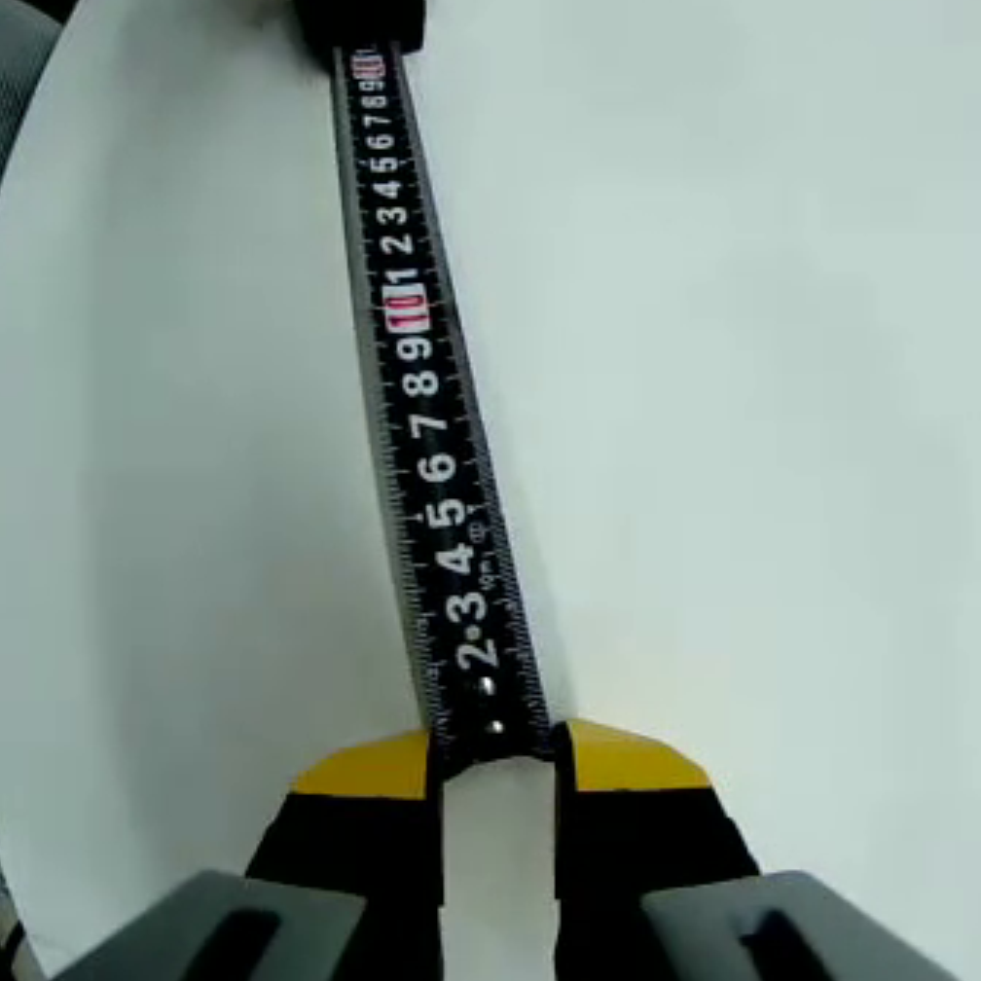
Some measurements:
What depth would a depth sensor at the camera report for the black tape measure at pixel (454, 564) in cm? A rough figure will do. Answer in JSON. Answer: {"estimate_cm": 12}
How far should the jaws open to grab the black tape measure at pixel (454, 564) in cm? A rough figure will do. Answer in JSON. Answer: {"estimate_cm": 2}
